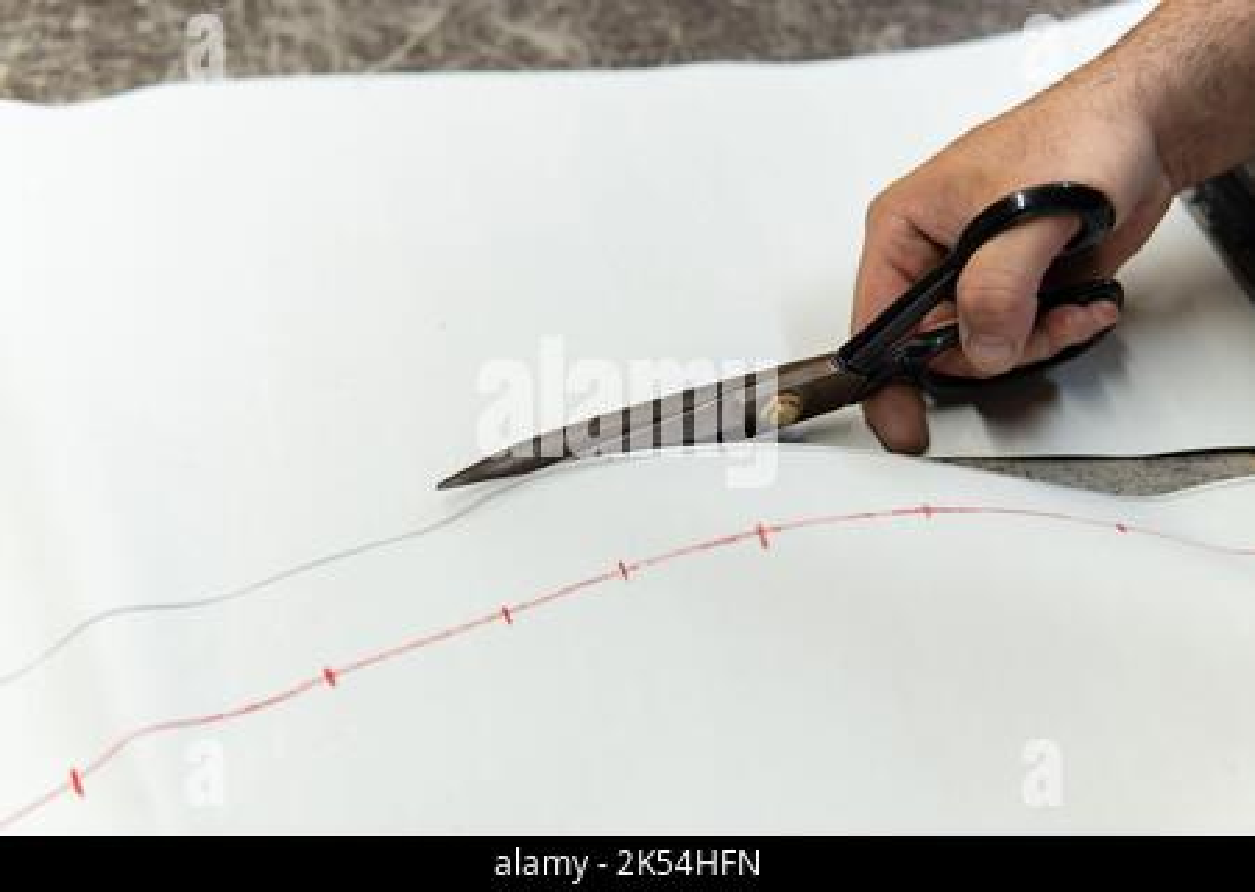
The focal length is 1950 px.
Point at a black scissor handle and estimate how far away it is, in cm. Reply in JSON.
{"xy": [941, 282], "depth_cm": 68.4}
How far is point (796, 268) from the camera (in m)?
0.768
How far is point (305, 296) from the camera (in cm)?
73.4
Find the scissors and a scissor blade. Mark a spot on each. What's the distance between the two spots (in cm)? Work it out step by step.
Scissors: at (846, 366), depth ≈ 68.8 cm
Scissor blade: at (684, 416), depth ≈ 68.2 cm
Difference in the image plane ≈ 6.0 cm
Depth difference = 68.8 − 68.2 = 0.6 cm
Distance = √(difference in the image plane² + depth difference²) = √(6.0² + 0.6²) = 6.0 cm
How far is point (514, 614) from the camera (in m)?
0.634
